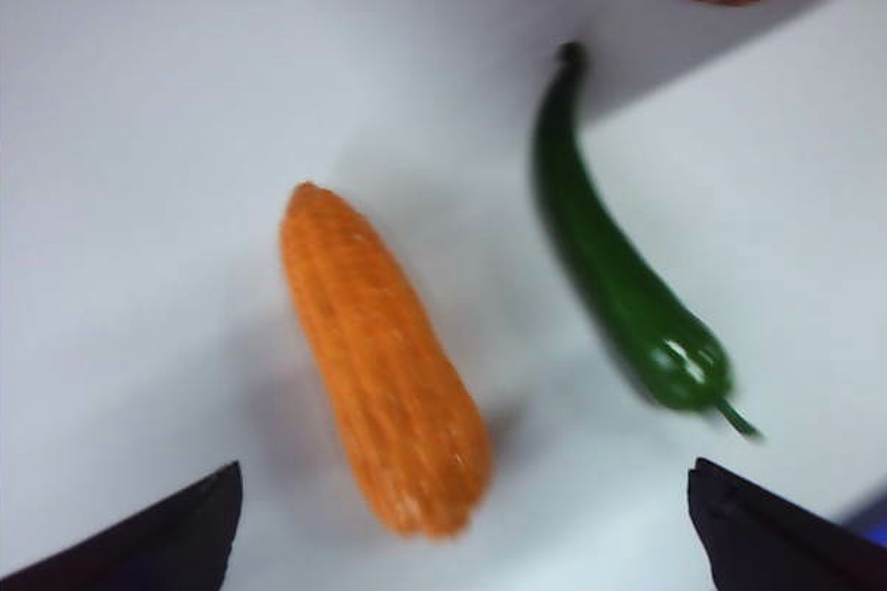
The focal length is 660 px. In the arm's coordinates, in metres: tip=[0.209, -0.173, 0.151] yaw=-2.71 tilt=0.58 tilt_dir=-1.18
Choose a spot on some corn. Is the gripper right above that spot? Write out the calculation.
Corn: at (386, 379)
Where the gripper would land: (462, 488)
Error right in the image ~ -0.023 m
Error up in the image ~ 0.033 m
Image right, in the arm's axes = (cos(yaw), sin(yaw)) = (cos(-2.71), sin(-2.71)) = (-0.908, -0.418)
Image up, in the arm's axes = (-sin(yaw), cos(yaw)) = (0.418, -0.908)
Move = error right * image right + error up * image up = -0.023 * (-0.908, -0.418) + 0.033 * (0.418, -0.908) = (0.035, -0.020) m
Goal = tip + move = (0.209, -0.173) + (0.035, -0.020) = (0.244, -0.193) m
Length of the move = sqrt(0.035**2 + (-0.020)**2) = 0.040 m
Lined up (within 0.02 m)? 0.040 >= 0.02, so no
